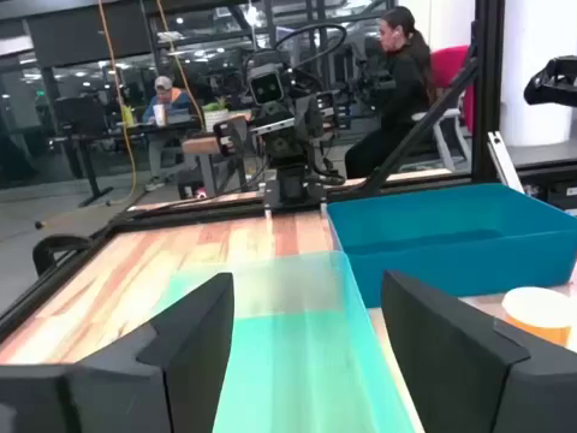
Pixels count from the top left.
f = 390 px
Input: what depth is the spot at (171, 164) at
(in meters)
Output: Around 3.72 m
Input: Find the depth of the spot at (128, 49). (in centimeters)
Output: Around 370 cm
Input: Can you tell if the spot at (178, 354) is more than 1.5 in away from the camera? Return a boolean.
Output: True
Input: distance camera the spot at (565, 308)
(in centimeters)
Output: Around 28 cm
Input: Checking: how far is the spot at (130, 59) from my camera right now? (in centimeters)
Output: Around 374 cm
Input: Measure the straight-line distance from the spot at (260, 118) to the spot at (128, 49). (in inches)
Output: Around 148 in
